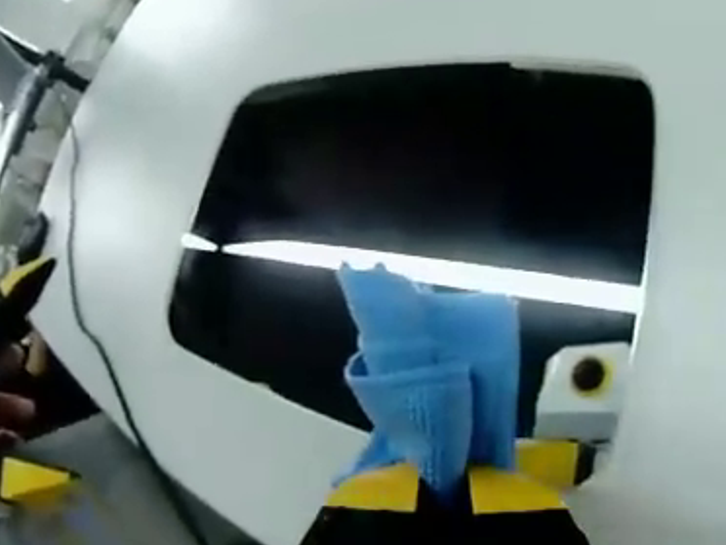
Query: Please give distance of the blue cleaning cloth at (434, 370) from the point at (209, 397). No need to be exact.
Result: 15 cm
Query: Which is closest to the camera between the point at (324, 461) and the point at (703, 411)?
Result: the point at (703, 411)
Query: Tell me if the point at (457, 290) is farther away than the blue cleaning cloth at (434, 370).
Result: yes
